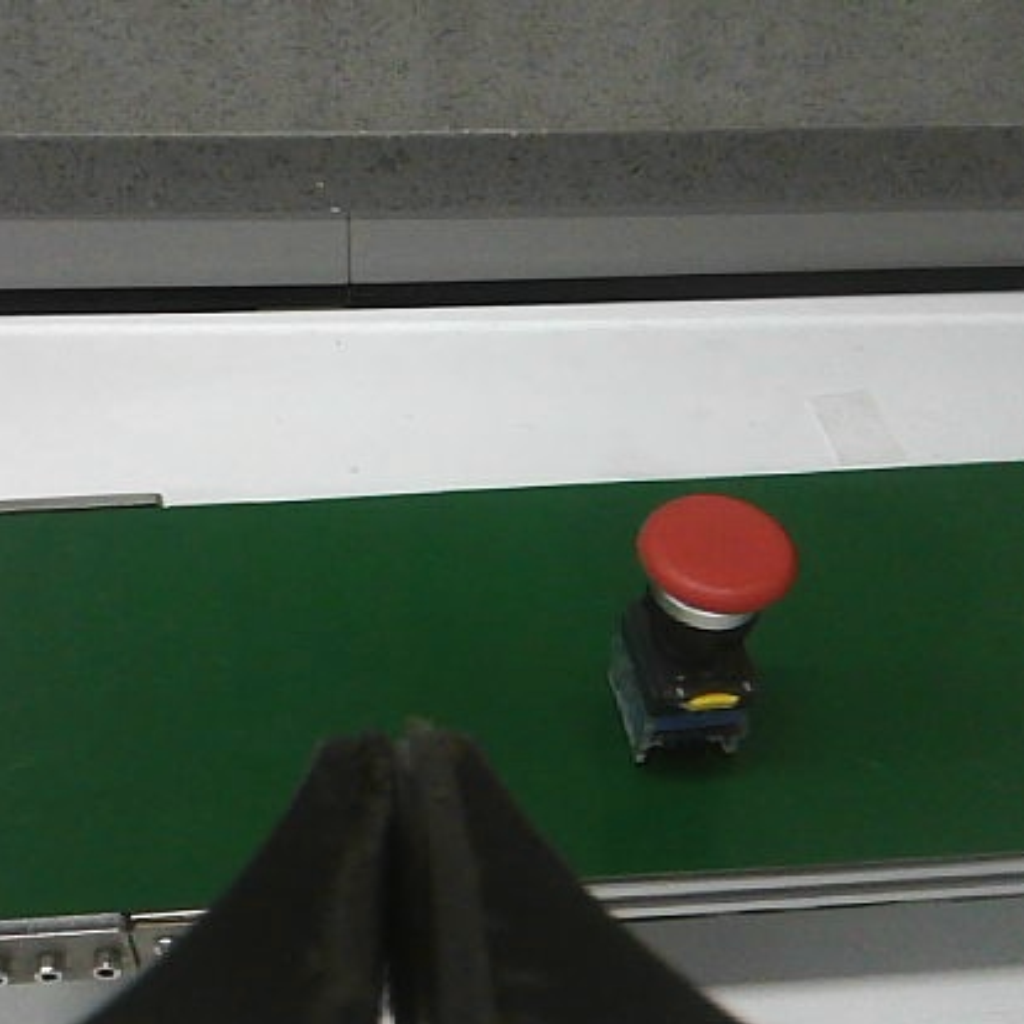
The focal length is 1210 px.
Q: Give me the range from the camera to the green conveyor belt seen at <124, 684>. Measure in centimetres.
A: 36.5
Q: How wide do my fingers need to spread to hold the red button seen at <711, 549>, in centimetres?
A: 3.8
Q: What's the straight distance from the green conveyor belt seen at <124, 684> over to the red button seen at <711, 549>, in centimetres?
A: 17.7
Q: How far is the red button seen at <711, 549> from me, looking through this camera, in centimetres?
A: 30.1
